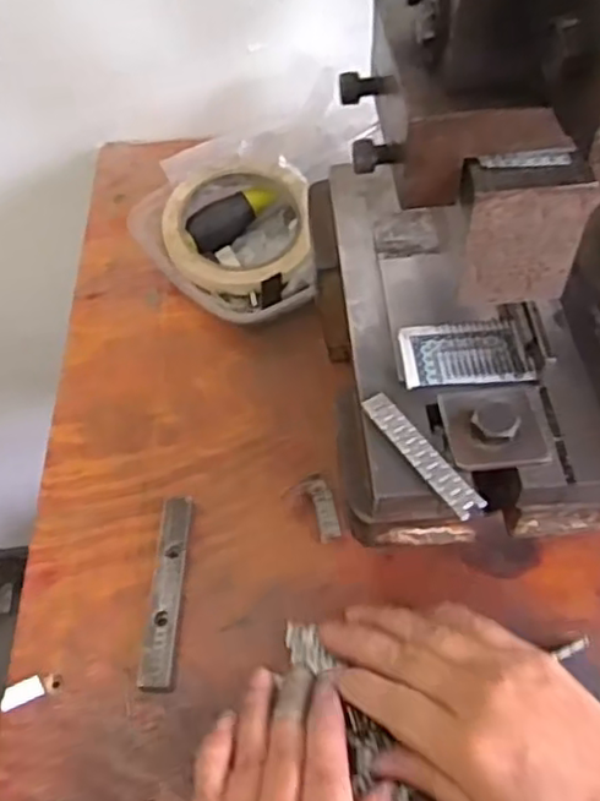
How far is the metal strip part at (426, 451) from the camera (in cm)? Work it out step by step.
Opposite edges: (368, 398), (478, 516)
Real span ≈ 6.8 cm
Apparent span = √((478 − 368)² + (516 − 398)²) = 161 px
Focal length ≈ 790 px
Depth = focal length × real span ÷ apparent span = 790 × 6.8 ÷ 161 = 33.4 cm
